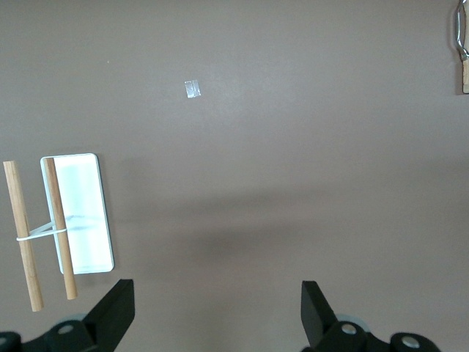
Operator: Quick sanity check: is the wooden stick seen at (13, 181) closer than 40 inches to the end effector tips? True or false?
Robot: true
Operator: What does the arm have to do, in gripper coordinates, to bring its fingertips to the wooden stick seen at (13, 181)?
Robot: left 12.5 inches; up 1.4 inches; forward 10.0 inches
